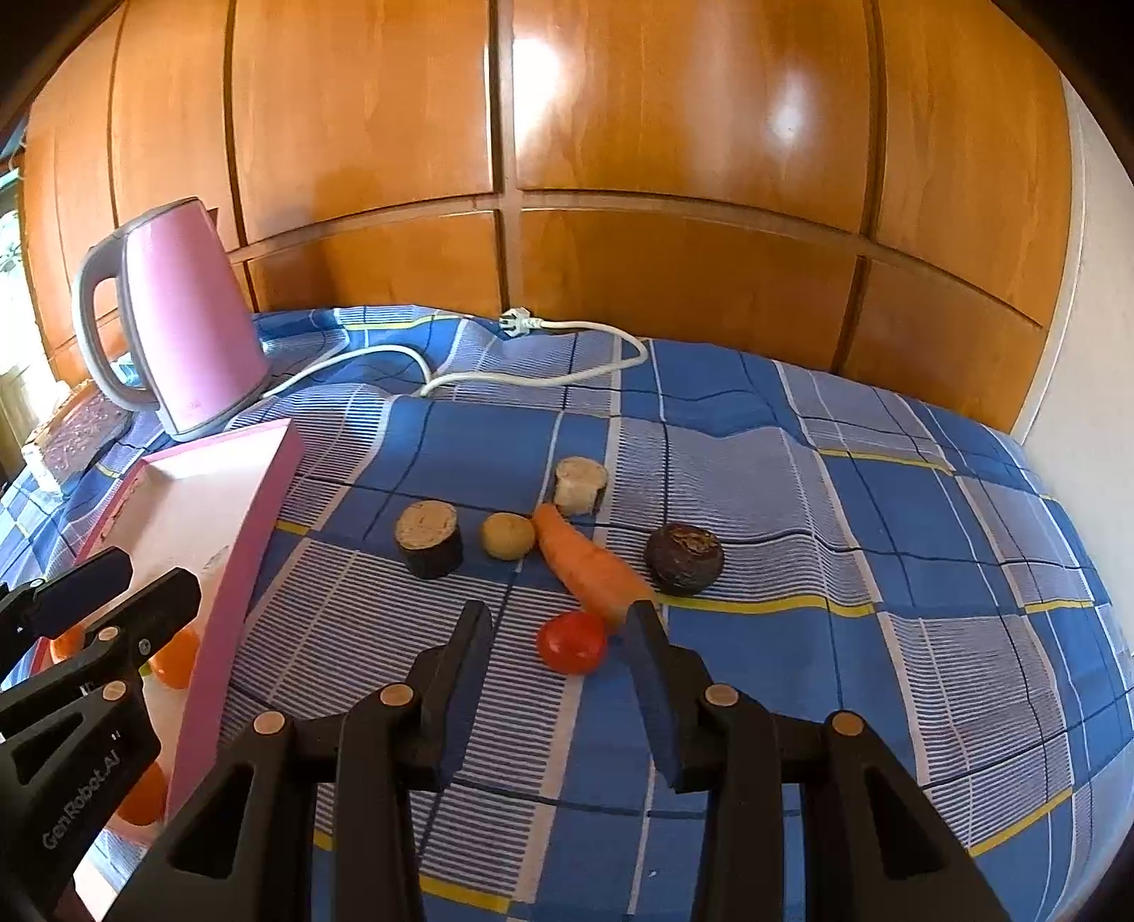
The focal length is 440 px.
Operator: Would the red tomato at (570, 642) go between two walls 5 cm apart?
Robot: Yes.
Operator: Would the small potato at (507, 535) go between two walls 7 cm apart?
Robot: Yes.
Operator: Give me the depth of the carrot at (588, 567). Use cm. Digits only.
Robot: 20.4
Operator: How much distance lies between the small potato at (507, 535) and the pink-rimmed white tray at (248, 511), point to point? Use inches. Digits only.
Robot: 6.1
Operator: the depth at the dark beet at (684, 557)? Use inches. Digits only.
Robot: 8.3
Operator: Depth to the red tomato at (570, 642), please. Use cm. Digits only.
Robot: 17.8
